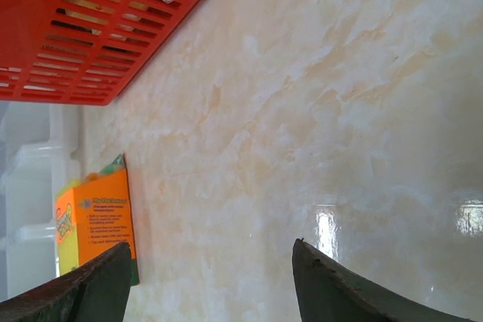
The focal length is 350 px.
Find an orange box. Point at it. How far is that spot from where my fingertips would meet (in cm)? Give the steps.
Where the fingertips would meet: at (213, 248), depth ≈ 14.9 cm
Orange box: at (93, 211), depth ≈ 37.6 cm
Forward = object depth - fingertip depth = 37.6 - 14.9 = 22.7 cm
Right of the fingertips ≈ -13.6 cm
Down from the fingertips ≈ -0.9 cm
Distance = √(forward² + right² + down²) = √(22.7² + (-13.6)² + (-0.9)²) = 26.5 cm
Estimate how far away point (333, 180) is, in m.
0.21
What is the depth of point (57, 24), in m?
0.29
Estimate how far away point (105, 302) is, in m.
0.11
